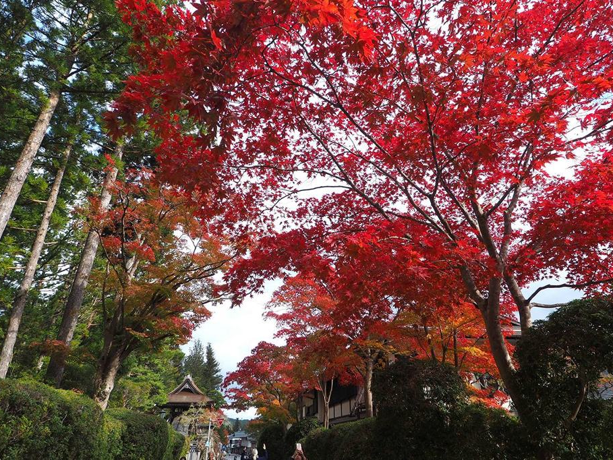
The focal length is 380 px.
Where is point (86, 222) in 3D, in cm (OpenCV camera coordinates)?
(-649, -23, 1142)

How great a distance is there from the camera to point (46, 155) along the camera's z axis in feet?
50.7

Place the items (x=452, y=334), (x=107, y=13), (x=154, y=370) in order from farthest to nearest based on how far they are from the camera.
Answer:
(x=154, y=370) → (x=107, y=13) → (x=452, y=334)

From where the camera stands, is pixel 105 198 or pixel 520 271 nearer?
pixel 520 271

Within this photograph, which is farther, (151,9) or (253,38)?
(151,9)

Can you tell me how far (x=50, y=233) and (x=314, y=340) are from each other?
16.7 meters

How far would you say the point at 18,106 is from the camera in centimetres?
1256

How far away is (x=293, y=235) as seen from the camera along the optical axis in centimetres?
761

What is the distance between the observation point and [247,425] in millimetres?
38807

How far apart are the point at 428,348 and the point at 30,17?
15971mm

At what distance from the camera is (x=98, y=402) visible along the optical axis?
36.2ft

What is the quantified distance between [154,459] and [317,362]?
22.4 feet

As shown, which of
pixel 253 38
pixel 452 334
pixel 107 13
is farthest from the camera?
pixel 107 13

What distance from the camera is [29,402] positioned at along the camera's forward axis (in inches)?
255

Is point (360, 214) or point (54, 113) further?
point (54, 113)

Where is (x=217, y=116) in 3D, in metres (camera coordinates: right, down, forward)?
(-0.74, -0.95, 3.21)

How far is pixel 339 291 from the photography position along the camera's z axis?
8825mm

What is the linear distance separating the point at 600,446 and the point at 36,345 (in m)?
15.0

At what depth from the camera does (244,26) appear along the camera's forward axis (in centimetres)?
338

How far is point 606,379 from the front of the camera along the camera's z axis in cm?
459

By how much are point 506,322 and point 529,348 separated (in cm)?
499

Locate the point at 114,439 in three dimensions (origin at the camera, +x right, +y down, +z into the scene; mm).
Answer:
(-5407, 5926, 10892)

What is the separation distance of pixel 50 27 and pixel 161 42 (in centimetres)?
1131
